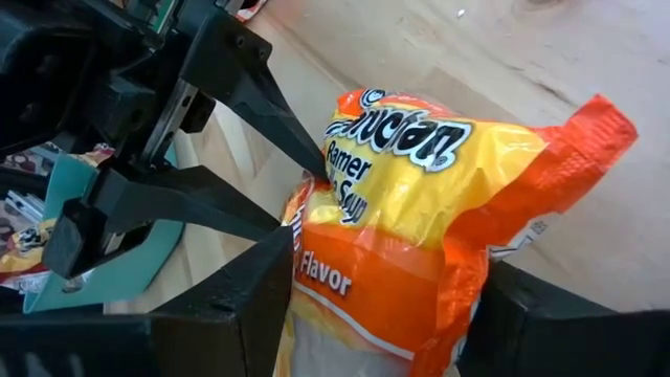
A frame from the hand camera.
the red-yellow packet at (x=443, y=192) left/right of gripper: Right.
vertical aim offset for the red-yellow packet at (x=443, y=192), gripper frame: Up 3.0 centimetres.
